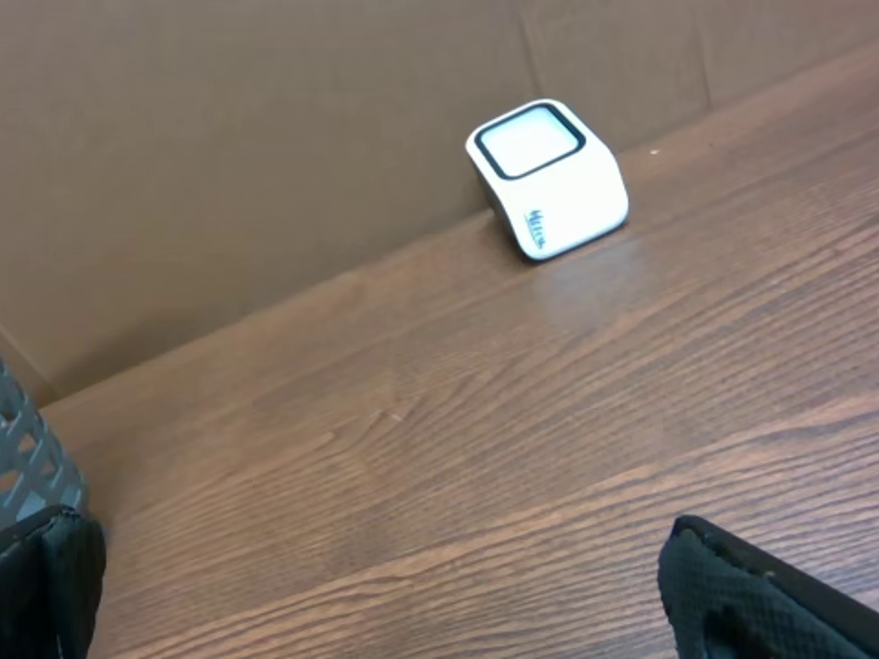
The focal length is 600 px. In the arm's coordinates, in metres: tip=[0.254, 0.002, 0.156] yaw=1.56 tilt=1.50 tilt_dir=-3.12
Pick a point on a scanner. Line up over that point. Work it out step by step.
Scanner: pixel (550, 156)
Spot straight below the gripper: below the image
Offset right in the image ≈ 0.108 m
Offset up in the image ≈ 0.401 m
Image right, in the arm's axes = (cos(yaw), sin(yaw)) = (cos(1.56), sin(1.56)) = (0.011, 1.000)
Image up, in the arm's axes = (-sin(yaw), cos(yaw)) = (-1.000, 0.011)
Move = offset right · image right + offset up · image up = 0.108 · (0.011, 1.000) + 0.401 · (-1.000, 0.011) = (-0.400, 0.112) m
New position = tip + move = (0.254, 0.002) + (-0.400, 0.112) = (-0.146, 0.114) m
Length of the move = √((-0.400)² + 0.112²) = 0.415 m
Lined up before the move (within 0.02 m)? 0.415 ≥ 0.02, so no
